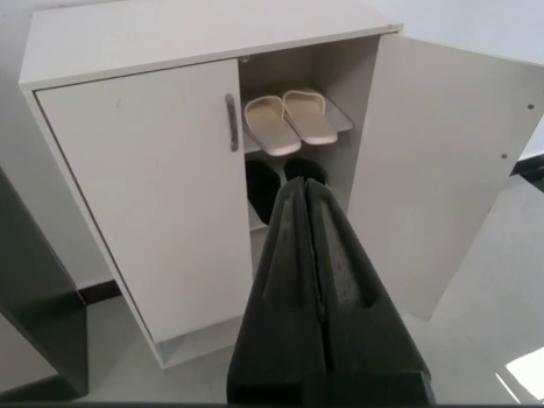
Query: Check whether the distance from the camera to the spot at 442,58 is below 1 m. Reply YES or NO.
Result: YES
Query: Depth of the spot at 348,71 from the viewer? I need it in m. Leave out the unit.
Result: 0.655
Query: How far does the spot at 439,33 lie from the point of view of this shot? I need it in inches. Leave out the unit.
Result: 37.8
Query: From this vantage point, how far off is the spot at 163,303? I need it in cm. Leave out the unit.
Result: 73.6
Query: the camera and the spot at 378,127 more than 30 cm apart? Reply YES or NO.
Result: YES
